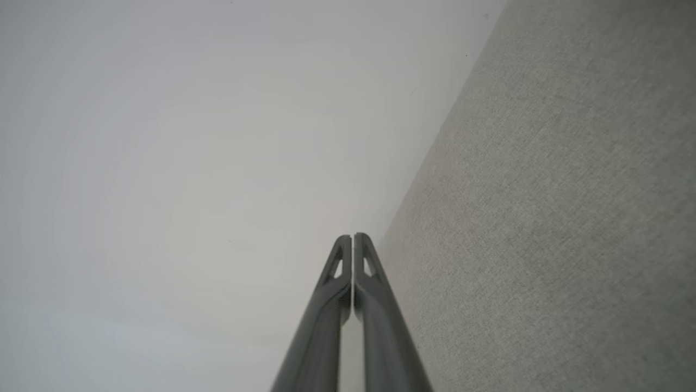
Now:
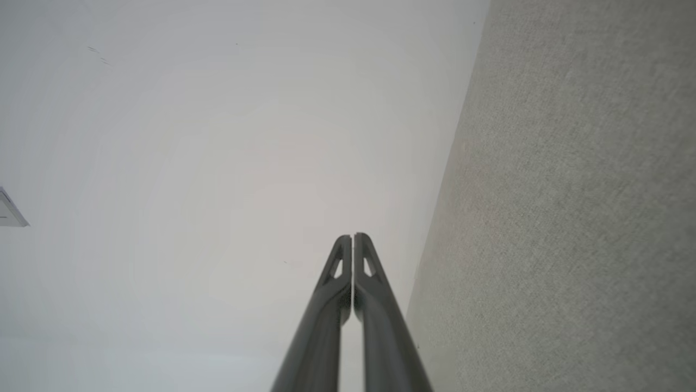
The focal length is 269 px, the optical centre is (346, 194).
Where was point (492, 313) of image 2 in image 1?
[430, 326]
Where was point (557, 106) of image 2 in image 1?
[525, 156]
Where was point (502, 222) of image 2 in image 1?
[455, 246]
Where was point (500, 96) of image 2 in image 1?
[477, 132]
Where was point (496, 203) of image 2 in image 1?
[453, 227]
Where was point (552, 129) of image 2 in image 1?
[517, 174]
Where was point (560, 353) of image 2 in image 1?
[484, 371]
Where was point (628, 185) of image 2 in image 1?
[571, 238]
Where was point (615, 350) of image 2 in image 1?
[531, 375]
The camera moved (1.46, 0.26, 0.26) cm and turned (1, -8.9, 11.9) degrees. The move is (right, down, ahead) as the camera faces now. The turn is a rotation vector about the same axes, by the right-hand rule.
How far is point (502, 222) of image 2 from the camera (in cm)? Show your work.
Same point in image 1: (455, 246)
Lens distortion: small
With the camera's turn undone = (455, 246) rotated by (-1, 8.9, -11.9) degrees = (517, 225)
Parallax in x = 517 - 502 = 15 px
Pixels from centre = 517 - 346 = 171 px
Depth = (focal length * move right - pixels from centre * move ahead) / parallax = (269 * 1.46 - 171 * 0.26) / 15 = (392.74 - 44.46) / 15 = 348.28 / 15 = 23.2 cm
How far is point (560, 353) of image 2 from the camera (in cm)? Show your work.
Same point in image 1: (484, 371)
Lens distortion: too large to triangulate
Estimated depth ~ 16.4 cm
